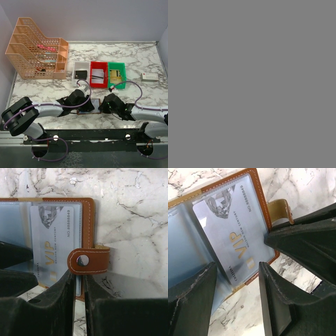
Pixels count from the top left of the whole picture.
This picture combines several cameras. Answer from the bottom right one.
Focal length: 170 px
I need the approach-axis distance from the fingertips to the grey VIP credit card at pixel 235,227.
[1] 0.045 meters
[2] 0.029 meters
[2] 0.029 meters
